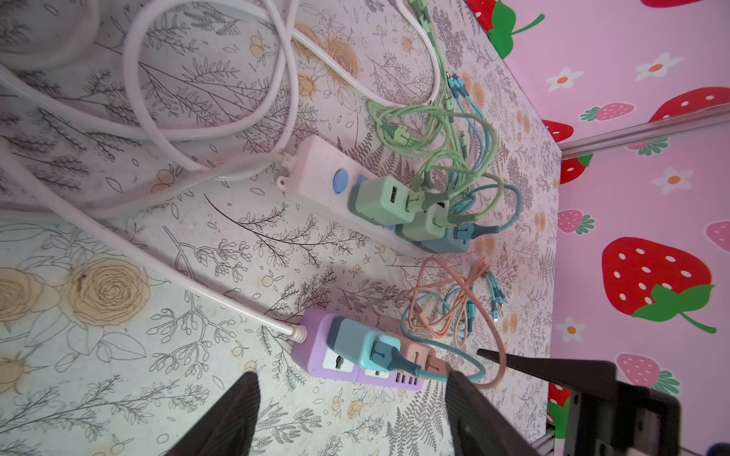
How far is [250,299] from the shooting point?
20.2 centimetres

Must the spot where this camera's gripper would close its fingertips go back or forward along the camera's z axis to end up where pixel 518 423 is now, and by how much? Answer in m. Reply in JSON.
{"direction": "back", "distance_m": 0.031}

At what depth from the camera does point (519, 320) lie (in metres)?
0.52

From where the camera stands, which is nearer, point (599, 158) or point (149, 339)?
point (149, 339)

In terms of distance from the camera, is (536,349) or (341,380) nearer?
(341,380)

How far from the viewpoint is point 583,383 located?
173 millimetres

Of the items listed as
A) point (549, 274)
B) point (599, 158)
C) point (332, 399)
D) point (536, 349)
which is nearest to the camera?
point (332, 399)

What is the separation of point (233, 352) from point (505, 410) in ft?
0.61

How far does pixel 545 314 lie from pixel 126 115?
783 millimetres

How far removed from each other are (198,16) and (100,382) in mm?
233

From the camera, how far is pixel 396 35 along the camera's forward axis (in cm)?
30.4

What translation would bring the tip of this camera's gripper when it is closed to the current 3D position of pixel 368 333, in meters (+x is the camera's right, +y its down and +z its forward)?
(0.008, 0.014, 0.086)

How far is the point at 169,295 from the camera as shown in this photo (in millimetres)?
170

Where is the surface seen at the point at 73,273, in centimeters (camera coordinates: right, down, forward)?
(-16.0, 1.9, 14.4)

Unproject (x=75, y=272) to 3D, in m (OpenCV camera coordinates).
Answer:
(-0.159, 0.019, 0.144)

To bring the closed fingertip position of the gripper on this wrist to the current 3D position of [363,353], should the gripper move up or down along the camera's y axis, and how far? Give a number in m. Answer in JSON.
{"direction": "down", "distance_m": 0.026}

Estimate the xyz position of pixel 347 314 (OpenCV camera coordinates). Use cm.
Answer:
(-0.9, 7.4, 25.8)

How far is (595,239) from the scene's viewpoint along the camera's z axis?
663 millimetres

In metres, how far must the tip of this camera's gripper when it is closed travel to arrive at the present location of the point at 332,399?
0.18

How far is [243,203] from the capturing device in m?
0.20

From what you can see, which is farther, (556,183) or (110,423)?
(556,183)

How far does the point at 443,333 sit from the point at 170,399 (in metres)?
0.29

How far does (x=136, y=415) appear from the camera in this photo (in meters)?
0.16

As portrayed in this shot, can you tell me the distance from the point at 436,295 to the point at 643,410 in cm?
20.0

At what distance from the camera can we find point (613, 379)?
6.60 inches

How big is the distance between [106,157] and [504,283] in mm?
553

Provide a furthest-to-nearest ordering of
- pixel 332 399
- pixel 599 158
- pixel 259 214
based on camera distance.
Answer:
pixel 599 158
pixel 332 399
pixel 259 214
